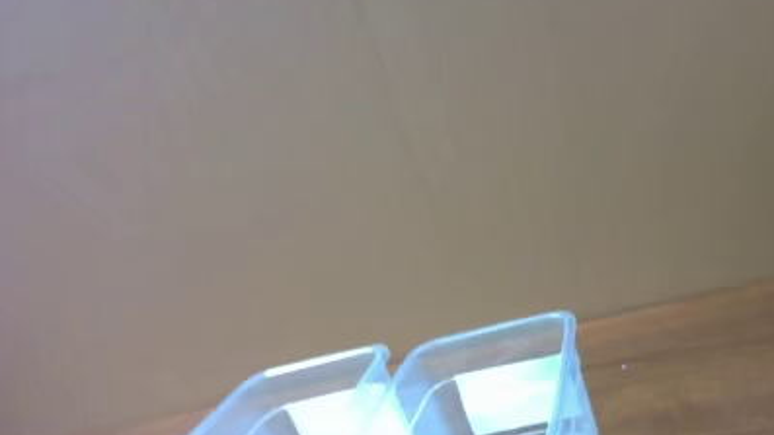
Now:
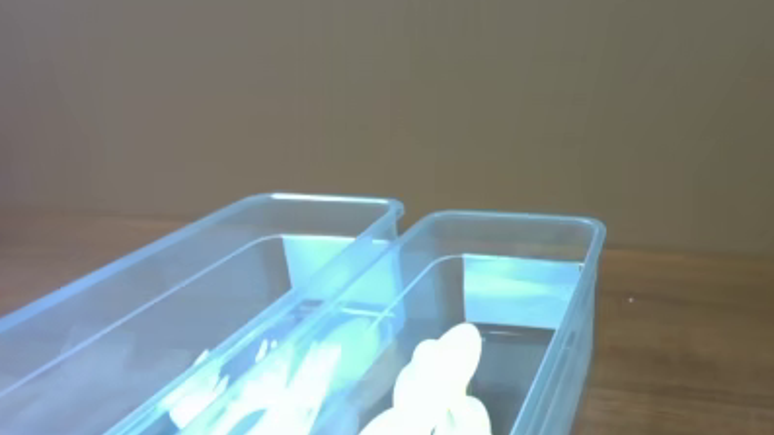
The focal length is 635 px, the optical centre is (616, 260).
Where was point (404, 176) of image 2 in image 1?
[388, 308]
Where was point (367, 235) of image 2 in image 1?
[364, 383]
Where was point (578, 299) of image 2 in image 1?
[564, 387]
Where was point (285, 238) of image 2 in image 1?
[290, 408]
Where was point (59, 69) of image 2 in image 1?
[51, 305]
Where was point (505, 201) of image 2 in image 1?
[488, 304]
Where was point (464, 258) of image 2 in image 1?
[457, 379]
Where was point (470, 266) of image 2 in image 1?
[464, 385]
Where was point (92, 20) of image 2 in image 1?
[69, 253]
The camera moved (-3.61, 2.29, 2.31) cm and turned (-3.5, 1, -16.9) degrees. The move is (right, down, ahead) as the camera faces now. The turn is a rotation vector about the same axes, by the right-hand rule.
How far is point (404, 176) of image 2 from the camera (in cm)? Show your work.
Same point in image 1: (388, 308)
Lens distortion: small
Without the rotation = (388, 308) rotated by (3.5, -1, 16.9) degrees = (377, 199)
Parallax in x = 377 - 404 = -27 px
Pixels from centre = 377 - 616 = -239 px
Depth = (focal length · move right - pixels from centre · move ahead) / parallax = (635 · (-3.61) - (-239) · 2.31) / (-27) = (-2292.35 - (-552.09)) / (-27) = -1740.26 / (-27) = 64.5 cm
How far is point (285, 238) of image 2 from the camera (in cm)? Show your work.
Same point in image 1: (290, 408)
Lens distortion: small
Without the rotation = (290, 408) rotated by (3.5, -1, 16.9) degrees = (255, 267)
Parallax in x = 255 - 285 = -30 px
Pixels from centre = 255 - 616 = -361 px
Depth = (focal length · move right - pixels from centre · move ahead) / parallax = (635 · (-3.61) - (-361) · 2.31) / (-30) = (-2292.35 - (-833.91)) / (-30) = -1458.44 / (-30) = 48.6 cm
